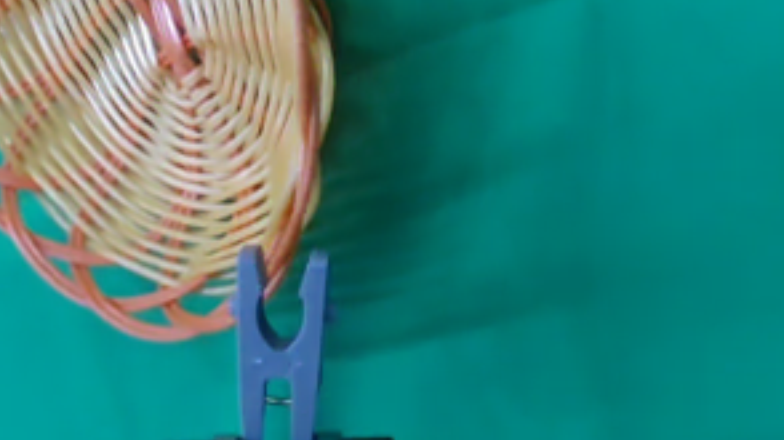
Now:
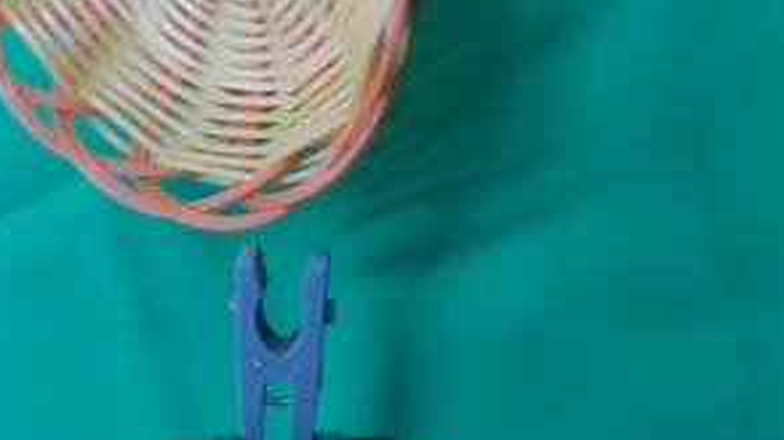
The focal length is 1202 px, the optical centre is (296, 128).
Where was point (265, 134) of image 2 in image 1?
[193, 239]
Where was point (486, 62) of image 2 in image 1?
[408, 195]
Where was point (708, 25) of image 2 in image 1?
[612, 204]
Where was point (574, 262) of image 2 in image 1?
[480, 384]
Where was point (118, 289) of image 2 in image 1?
[73, 321]
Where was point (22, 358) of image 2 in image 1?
out of view
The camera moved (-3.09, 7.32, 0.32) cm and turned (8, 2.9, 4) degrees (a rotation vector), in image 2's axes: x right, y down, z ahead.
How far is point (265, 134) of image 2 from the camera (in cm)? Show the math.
Match in image 1: (193, 239)
Lens distortion: small
Corrected for the turn = (193, 239) rotated by (-8, -2.9, -4) degrees = (142, 422)
Shift in y = 422 − 134 = 288 px
Pixels from centre = 422 − 128 = 294 px
Depth = (focal length × move down − pixels from centre × move ahead) / shift = (1202 × 7.32 − 294 × 0.32) / 288 = (8798.64 − 94.08) / 288 = 8704.56 / 288 = 30.2 cm
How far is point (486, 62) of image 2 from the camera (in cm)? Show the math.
Match in image 1: (408, 195)
Lens distortion: small
Corrected for the turn = (408, 195) rotated by (-8, -2.9, -4) degrees = (359, 359)
Shift in y = 359 − 62 = 297 px
Pixels from centre = 359 − 128 = 231 px
Depth = (focal length × move down − pixels from centre × move ahead) / shift = (1202 × 7.32 − 231 × 0.32) / 297 = (8798.64 − 73.92) / 297 = 8724.72 / 297 = 29.4 cm
